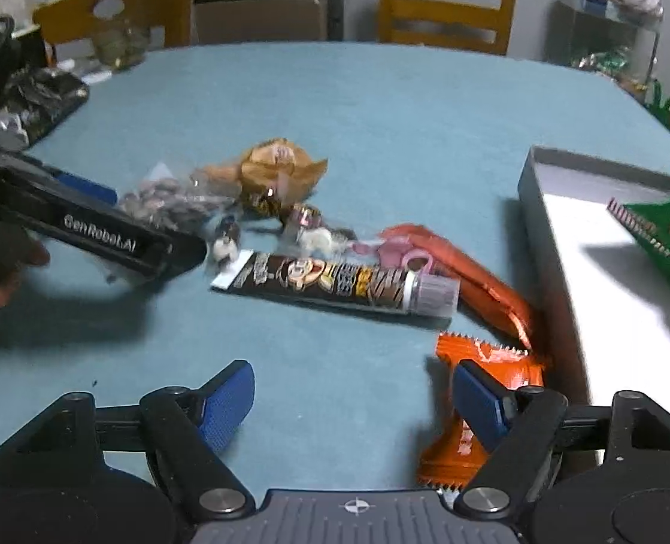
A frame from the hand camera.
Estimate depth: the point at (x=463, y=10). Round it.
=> I'd estimate 115 cm.
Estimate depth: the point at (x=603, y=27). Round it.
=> I'd estimate 112 cm.
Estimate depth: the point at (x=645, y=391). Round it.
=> I'd estimate 18 cm.
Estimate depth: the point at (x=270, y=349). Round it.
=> I'd estimate 22 cm.
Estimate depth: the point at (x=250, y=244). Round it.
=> I'd estimate 28 cm.
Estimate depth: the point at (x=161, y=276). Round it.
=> I'd estimate 26 cm.
